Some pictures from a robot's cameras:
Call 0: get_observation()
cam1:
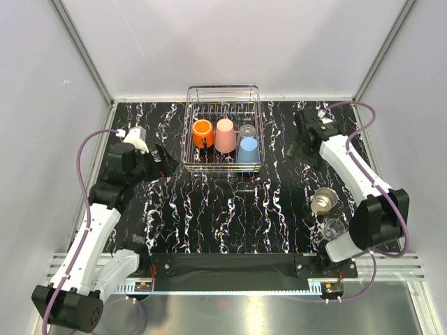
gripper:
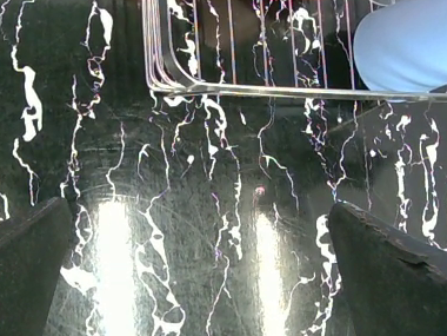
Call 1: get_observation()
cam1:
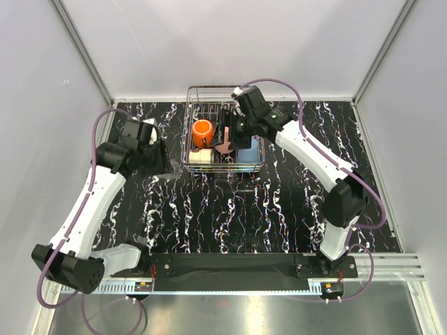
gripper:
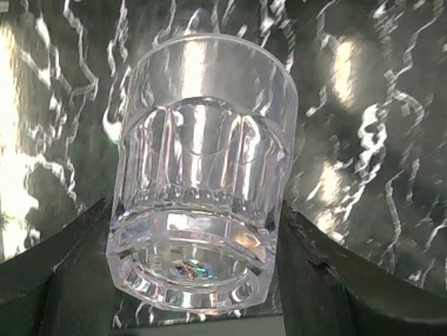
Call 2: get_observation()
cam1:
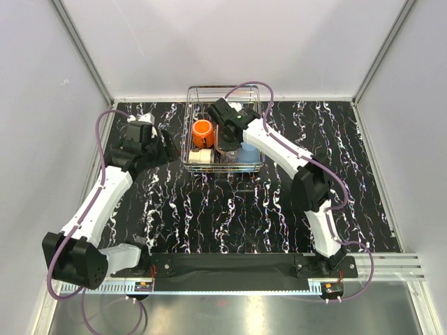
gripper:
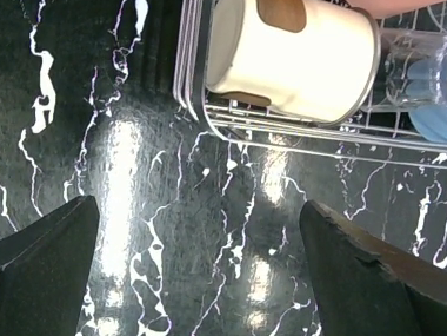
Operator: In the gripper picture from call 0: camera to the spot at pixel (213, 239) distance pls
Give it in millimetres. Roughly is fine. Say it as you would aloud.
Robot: three hundred seventy-two millimetres
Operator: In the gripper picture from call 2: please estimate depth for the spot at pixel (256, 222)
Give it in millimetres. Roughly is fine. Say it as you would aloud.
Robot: three hundred sixty-eight millimetres
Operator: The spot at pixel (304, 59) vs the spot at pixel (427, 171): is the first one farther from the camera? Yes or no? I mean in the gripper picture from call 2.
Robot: no
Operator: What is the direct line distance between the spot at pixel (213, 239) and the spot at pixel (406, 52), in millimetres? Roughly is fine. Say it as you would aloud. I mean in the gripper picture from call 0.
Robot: two hundred fourteen millimetres
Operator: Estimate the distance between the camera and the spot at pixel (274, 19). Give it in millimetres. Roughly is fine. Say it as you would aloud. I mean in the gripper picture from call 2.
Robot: two hundred forty-two millimetres
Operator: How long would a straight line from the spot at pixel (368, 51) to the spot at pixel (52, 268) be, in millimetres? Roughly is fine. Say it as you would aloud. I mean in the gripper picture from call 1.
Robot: three hundred fifty-four millimetres
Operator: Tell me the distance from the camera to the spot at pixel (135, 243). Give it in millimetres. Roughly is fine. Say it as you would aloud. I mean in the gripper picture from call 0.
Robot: three hundred forty-four millimetres
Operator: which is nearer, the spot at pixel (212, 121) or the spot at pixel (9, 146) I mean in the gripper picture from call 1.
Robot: the spot at pixel (212, 121)
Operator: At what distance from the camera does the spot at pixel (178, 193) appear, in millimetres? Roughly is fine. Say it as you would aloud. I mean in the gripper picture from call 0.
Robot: three hundred sixty-one millimetres
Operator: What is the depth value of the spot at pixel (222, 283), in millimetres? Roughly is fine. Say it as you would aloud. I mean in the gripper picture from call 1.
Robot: one hundred thirty millimetres
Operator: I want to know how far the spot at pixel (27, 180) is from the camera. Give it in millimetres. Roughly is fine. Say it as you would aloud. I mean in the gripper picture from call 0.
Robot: three hundred thirteen millimetres
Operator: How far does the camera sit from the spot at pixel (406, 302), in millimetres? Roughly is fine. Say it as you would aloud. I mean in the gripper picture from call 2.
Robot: seventy-eight millimetres
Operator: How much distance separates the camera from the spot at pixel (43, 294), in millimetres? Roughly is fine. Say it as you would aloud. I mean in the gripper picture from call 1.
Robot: seventy-five millimetres
